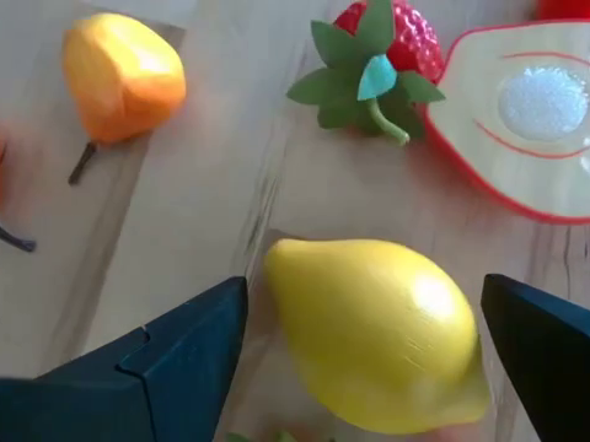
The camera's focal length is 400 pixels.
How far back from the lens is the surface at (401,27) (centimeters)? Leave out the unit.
10
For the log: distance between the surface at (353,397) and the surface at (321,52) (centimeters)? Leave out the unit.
9
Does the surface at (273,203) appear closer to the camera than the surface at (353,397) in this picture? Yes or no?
no
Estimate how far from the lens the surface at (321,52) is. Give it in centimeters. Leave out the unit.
10
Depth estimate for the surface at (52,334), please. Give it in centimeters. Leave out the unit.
13
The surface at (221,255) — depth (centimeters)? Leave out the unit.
13
